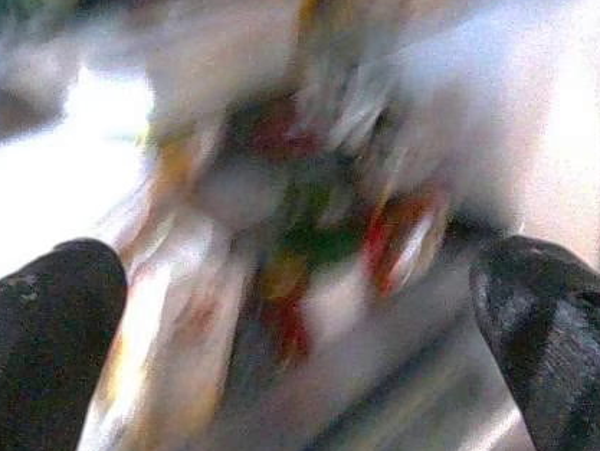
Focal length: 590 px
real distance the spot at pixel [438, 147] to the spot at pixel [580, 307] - 53 cm
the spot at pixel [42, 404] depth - 7 cm
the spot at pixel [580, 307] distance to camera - 7 cm
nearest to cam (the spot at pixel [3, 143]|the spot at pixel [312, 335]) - The spot at pixel [3, 143]
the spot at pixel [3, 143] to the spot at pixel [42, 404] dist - 34 cm
